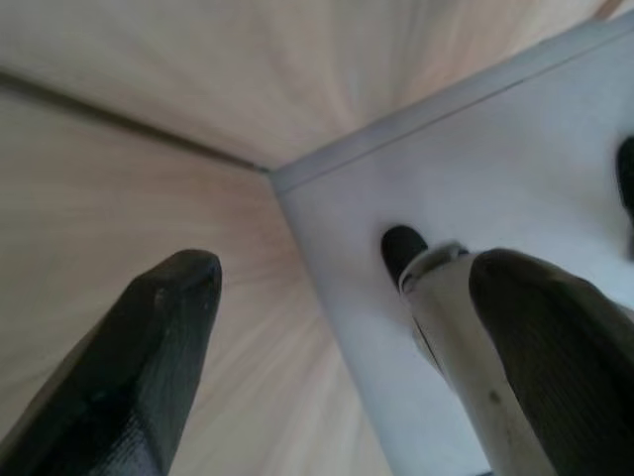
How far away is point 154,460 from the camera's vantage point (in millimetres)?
65

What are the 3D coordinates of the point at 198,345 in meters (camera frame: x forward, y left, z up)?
(0.084, 0.025, -0.023)

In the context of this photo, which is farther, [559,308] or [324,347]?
[324,347]

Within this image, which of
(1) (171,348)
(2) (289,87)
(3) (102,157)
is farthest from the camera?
(2) (289,87)

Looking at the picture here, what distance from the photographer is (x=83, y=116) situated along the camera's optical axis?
250 millimetres

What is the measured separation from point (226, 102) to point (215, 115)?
20mm

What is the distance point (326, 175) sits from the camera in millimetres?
630

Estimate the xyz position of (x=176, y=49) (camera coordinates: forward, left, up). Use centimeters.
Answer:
(22.6, 7.9, 10.6)

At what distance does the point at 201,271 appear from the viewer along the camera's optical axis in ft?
0.284

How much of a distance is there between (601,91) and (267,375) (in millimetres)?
579

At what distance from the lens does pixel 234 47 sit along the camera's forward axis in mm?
247

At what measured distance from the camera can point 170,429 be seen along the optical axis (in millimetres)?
70

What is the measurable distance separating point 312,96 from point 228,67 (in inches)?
5.02

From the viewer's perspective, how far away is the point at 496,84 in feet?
1.870

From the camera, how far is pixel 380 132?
607 millimetres

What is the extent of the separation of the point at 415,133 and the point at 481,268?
0.538m

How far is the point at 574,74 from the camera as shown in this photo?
0.553 meters

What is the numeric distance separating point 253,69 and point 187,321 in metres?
0.248

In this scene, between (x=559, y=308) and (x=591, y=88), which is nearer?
(x=559, y=308)

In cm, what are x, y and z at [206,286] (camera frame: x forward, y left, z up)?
(8.8, 2.4, -1.1)

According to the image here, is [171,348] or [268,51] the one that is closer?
[171,348]

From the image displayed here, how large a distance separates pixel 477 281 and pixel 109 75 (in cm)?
22.7

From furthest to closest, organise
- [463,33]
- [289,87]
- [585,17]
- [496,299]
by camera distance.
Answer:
1. [585,17]
2. [463,33]
3. [289,87]
4. [496,299]
